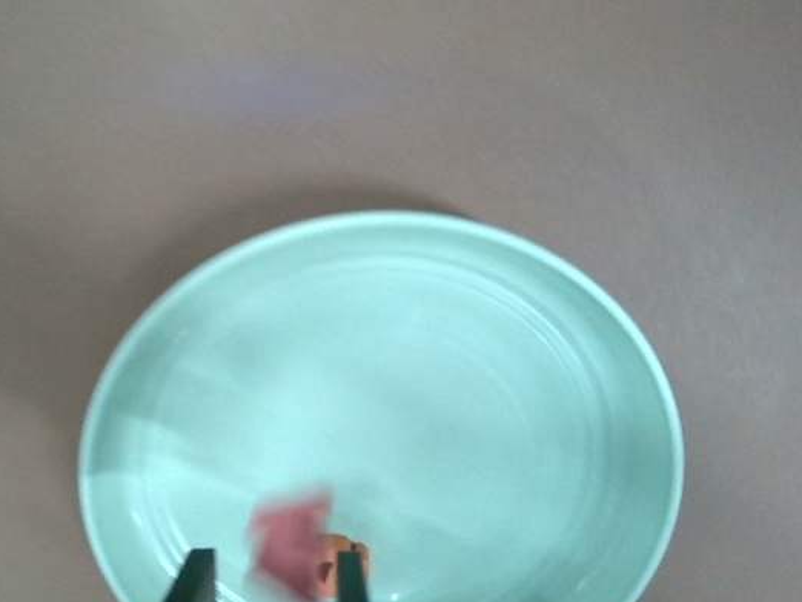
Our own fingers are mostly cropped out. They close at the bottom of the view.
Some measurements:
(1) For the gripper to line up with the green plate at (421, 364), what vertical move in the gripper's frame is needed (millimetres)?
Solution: 57 mm up
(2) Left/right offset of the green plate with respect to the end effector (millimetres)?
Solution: 46 mm right
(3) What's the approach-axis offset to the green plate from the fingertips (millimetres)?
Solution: approx. 43 mm
